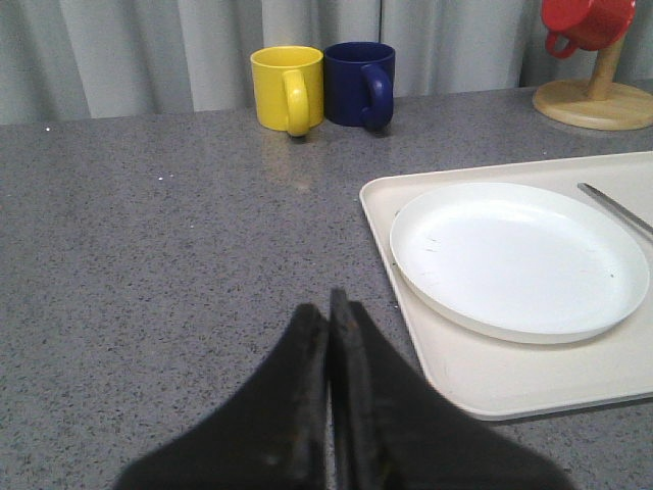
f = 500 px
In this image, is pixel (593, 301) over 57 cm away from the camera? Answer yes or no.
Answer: no
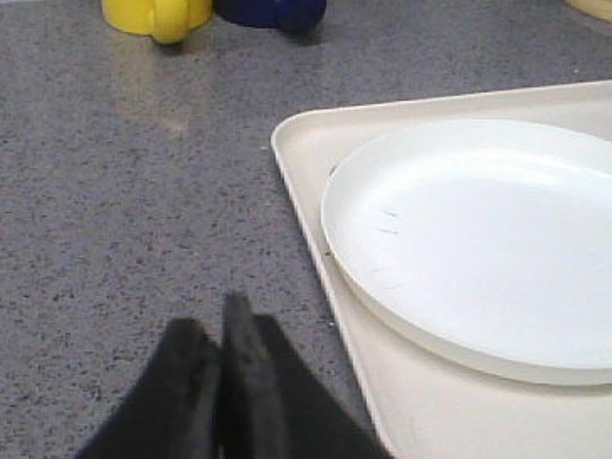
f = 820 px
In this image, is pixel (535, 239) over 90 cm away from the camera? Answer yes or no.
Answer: no
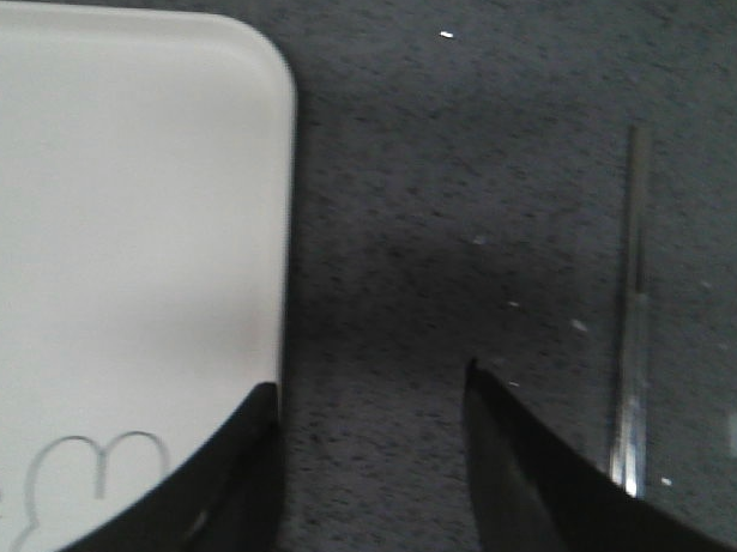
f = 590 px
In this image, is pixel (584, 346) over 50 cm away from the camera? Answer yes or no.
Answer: no
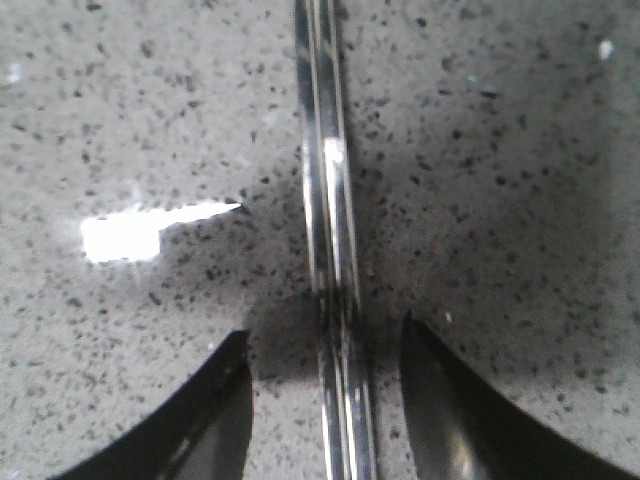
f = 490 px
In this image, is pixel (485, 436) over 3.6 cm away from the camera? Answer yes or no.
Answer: yes
